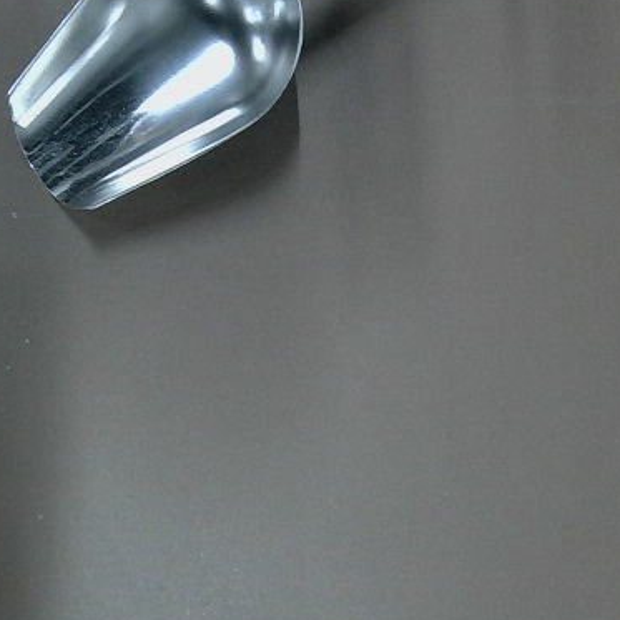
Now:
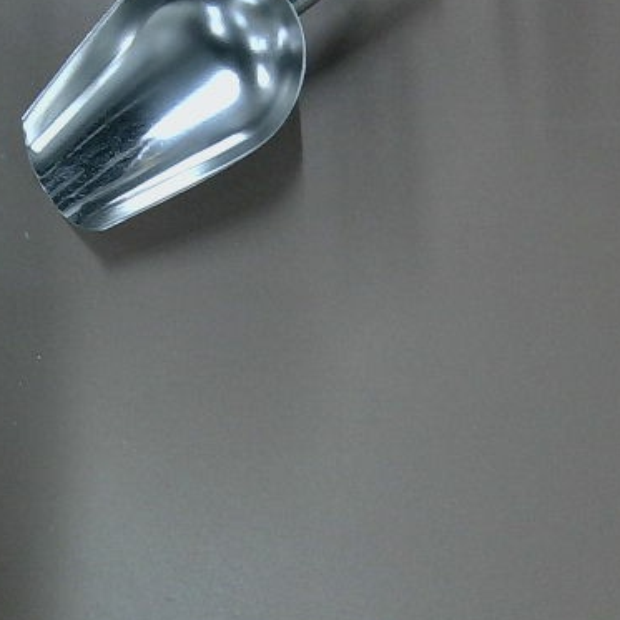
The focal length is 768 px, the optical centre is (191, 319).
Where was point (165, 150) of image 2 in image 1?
[157, 125]
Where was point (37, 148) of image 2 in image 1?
[24, 124]
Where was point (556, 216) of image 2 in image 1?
[561, 195]
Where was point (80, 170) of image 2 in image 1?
[69, 147]
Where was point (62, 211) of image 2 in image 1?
[50, 190]
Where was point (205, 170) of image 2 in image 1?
[199, 146]
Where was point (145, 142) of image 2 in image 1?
[136, 117]
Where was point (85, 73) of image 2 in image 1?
[74, 45]
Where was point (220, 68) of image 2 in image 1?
[214, 40]
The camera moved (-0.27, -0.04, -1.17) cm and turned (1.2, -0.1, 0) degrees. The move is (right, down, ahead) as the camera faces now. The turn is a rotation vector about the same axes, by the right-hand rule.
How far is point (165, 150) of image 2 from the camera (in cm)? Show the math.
Same point in image 1: (157, 125)
Lens distortion: small
Without the rotation = (157, 125) rotated by (-1.2, 0.1, 0) degrees = (159, 142)
Shift in y = 142 − 150 = -8 px, too small to triangulate
Depth ≈ 36.3 cm
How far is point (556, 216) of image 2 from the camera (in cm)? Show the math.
Same point in image 1: (561, 195)
Lens distortion: small
Without the rotation = (561, 195) rotated by (-1.2, 0.1, 0) degrees = (561, 211)
Shift in x = 561 − 556 = 5 px, too small to triangulate
Depth ≈ 38.6 cm
